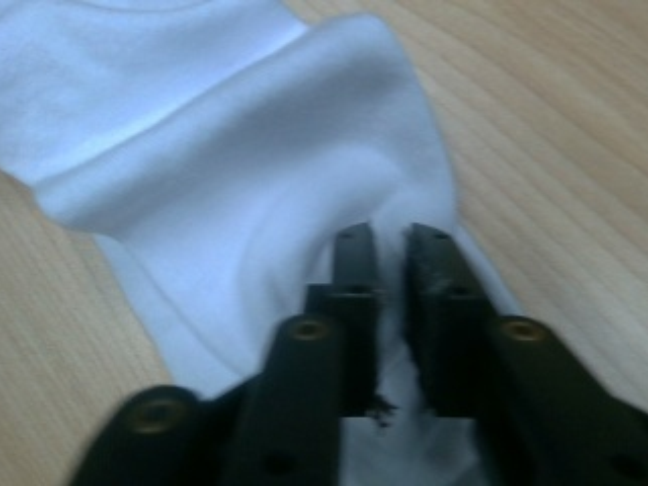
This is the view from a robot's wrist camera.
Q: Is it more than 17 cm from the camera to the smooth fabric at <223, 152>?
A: No.
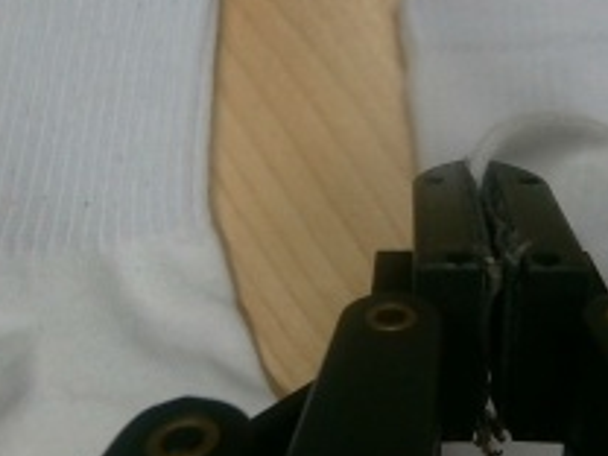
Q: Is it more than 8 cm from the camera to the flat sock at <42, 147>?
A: Yes.
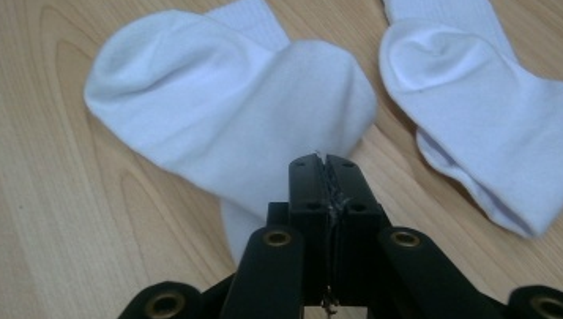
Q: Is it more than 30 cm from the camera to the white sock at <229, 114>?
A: No.
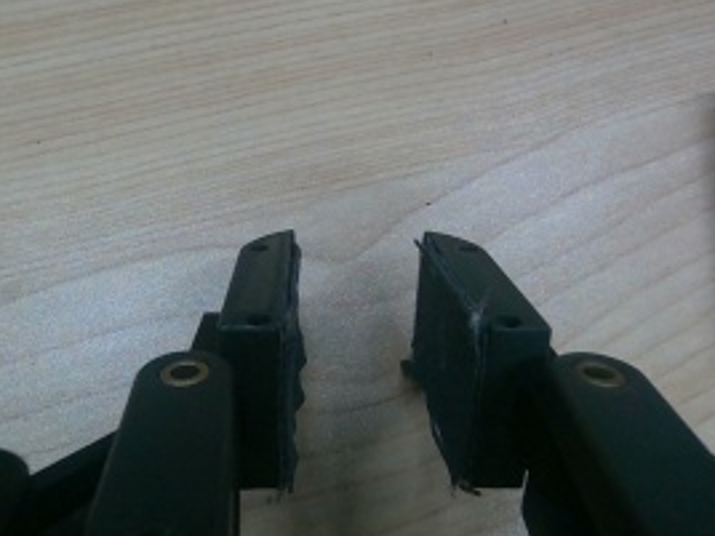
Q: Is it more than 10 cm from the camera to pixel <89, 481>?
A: No.
